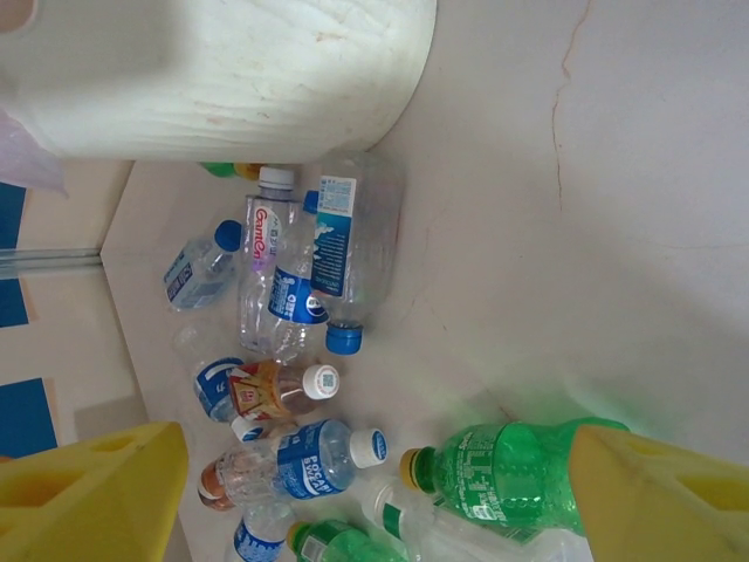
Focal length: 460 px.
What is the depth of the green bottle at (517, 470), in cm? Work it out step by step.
Actual size ≈ 6.1 cm
Edges: (517, 422), (517, 529)
Apparent size = 529 − 422 = 107 px
Distance from the camera = focal length × actual size ÷ apparent size = 460 × 6.1 ÷ 107 = 26.2 cm
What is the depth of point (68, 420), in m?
0.80
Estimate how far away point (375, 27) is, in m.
0.29
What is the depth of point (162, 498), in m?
0.09
